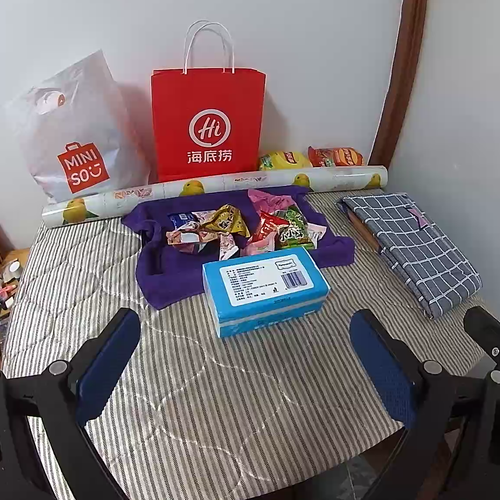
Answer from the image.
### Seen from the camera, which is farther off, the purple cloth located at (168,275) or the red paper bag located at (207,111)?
The red paper bag.

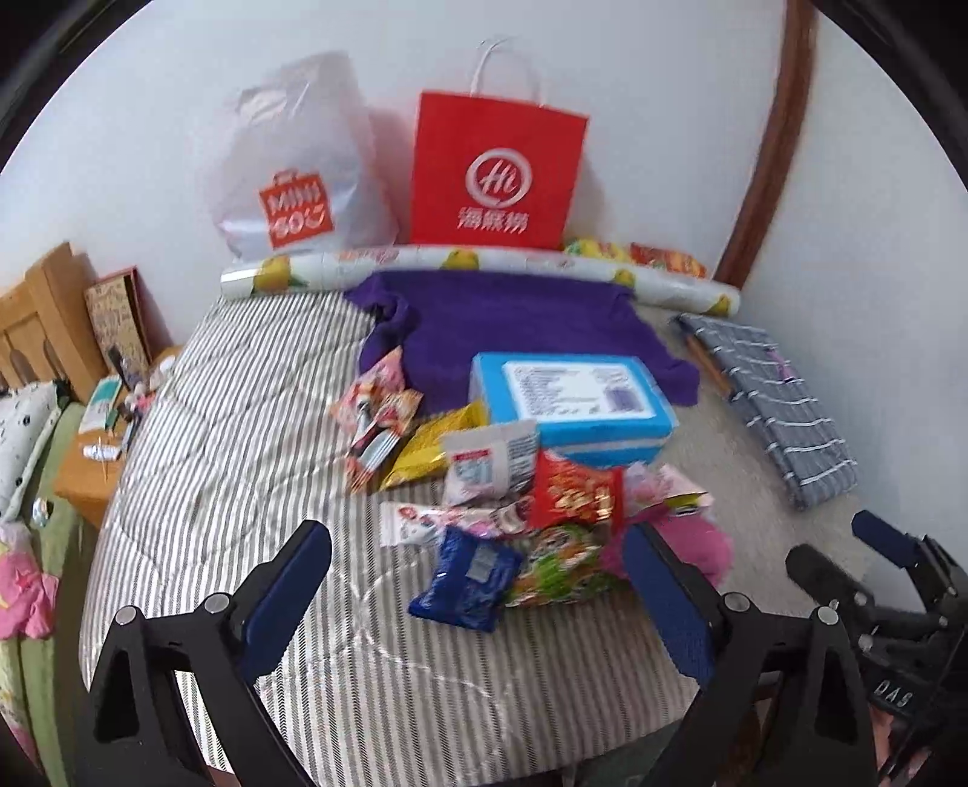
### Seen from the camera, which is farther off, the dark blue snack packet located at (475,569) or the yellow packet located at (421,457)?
The yellow packet.

